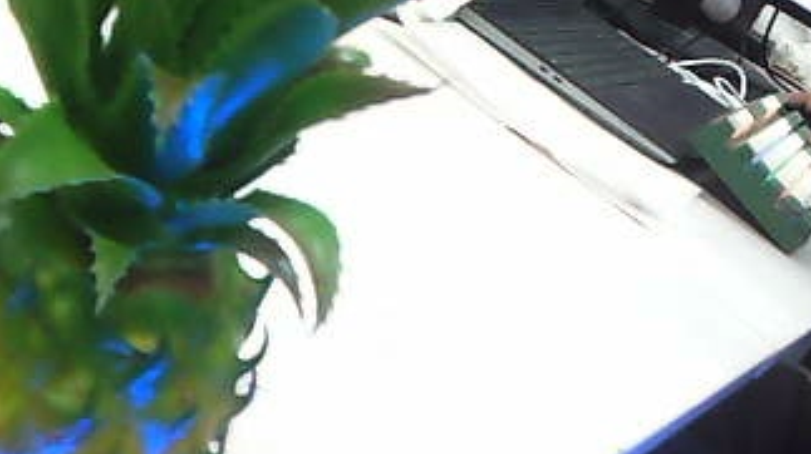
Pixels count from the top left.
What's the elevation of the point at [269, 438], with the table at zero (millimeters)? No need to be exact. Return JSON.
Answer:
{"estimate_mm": 0}
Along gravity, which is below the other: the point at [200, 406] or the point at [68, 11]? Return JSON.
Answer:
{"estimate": "point at [200, 406]"}
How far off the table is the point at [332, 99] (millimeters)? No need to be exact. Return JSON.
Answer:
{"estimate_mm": 170}
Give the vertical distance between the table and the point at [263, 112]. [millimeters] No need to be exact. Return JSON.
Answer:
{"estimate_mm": 162}
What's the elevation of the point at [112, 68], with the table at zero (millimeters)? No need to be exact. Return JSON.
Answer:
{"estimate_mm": 155}
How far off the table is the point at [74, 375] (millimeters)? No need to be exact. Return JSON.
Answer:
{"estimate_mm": 105}
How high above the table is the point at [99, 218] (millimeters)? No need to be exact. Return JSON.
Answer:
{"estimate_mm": 130}
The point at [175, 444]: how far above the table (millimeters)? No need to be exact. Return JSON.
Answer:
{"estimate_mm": 90}
